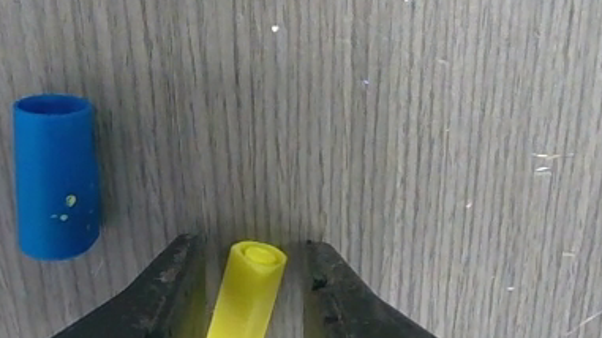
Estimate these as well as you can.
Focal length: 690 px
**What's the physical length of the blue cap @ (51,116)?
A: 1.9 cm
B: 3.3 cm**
B: 3.3 cm

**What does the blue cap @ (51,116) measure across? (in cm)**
1.6 cm

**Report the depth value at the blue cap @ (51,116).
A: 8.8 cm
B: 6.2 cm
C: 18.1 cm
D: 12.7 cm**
D: 12.7 cm

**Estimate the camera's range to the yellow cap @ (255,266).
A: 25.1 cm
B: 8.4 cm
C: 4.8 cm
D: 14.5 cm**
D: 14.5 cm

